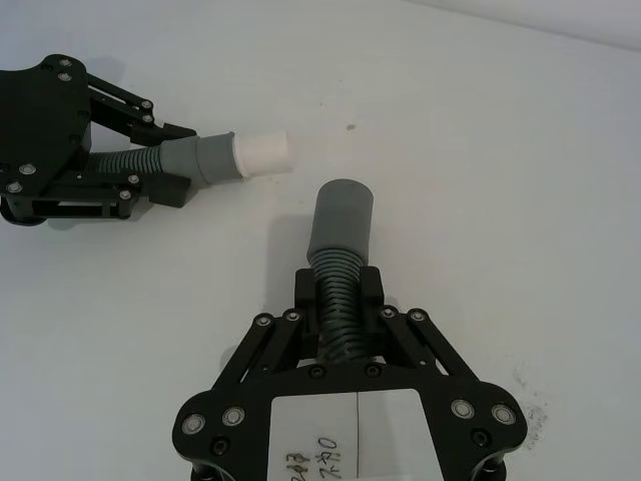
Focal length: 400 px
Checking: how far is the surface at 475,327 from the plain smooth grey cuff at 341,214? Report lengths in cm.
7.2 cm
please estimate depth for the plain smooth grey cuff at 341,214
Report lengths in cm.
17.2 cm
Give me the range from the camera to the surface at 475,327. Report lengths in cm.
15.8 cm
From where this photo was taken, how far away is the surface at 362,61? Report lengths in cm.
24.0 cm
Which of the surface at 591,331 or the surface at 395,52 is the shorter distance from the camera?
the surface at 591,331
